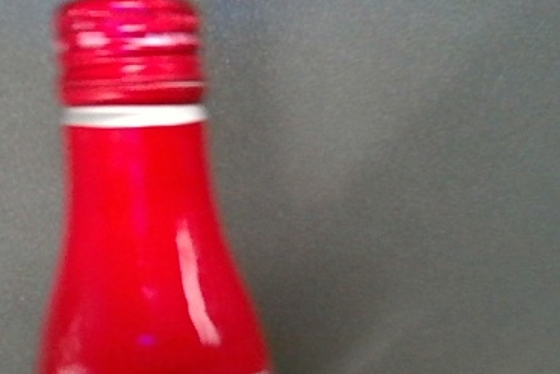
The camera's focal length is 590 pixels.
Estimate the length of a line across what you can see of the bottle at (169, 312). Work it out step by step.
Real span: about 4.3 cm
Endpoints: (47, 312), (255, 312)
Span in the image = 255 - 47 = 208 px
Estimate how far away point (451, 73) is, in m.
0.14
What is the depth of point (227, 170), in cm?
14.1
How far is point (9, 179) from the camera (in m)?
0.14
